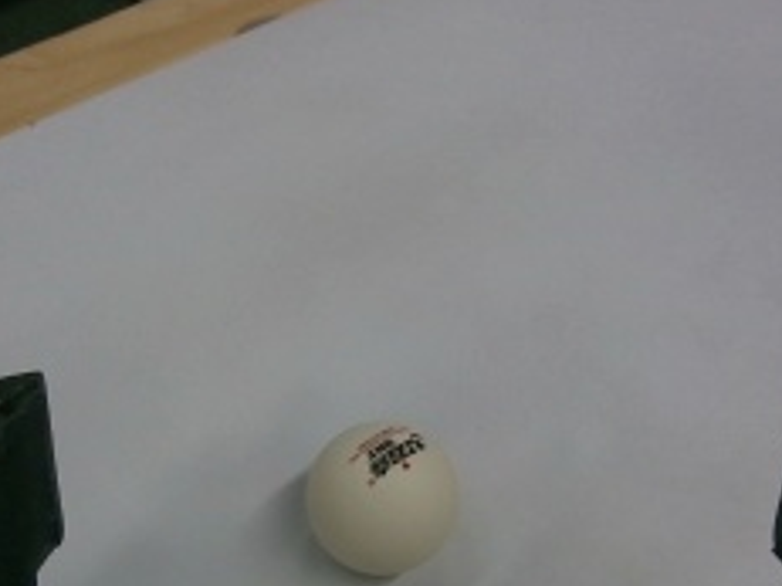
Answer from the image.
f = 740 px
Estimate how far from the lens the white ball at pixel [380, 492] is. It's roughly 178 millimetres from the lens.
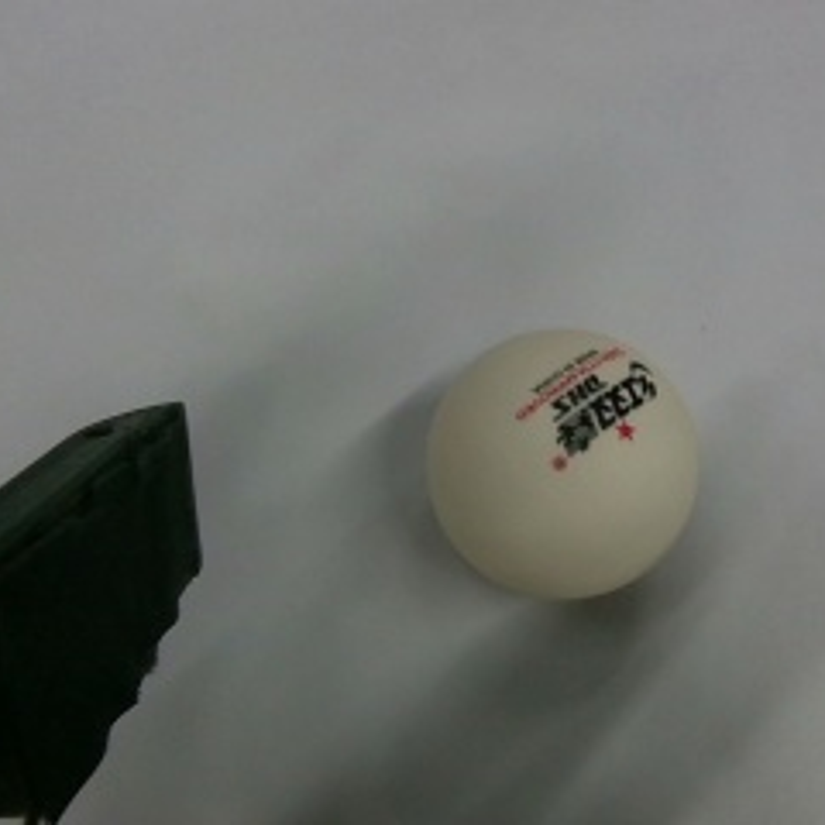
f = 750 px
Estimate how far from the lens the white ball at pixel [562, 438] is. It's roughly 93 millimetres from the lens.
